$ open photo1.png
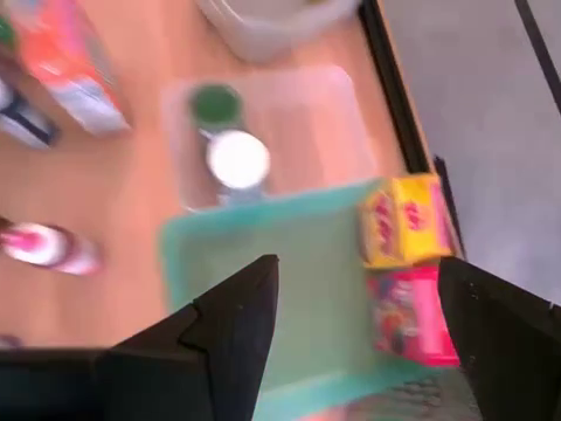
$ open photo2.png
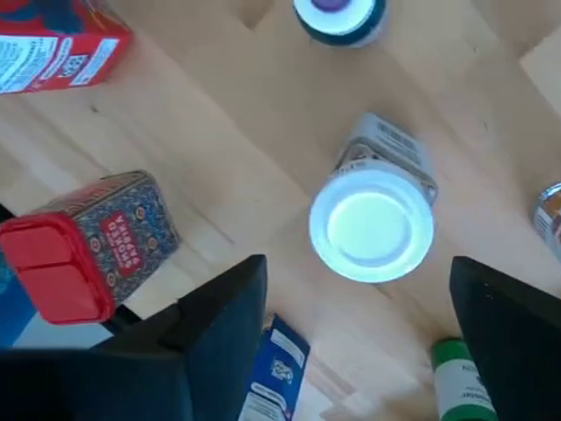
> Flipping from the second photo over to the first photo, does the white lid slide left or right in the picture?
left
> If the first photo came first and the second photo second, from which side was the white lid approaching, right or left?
left
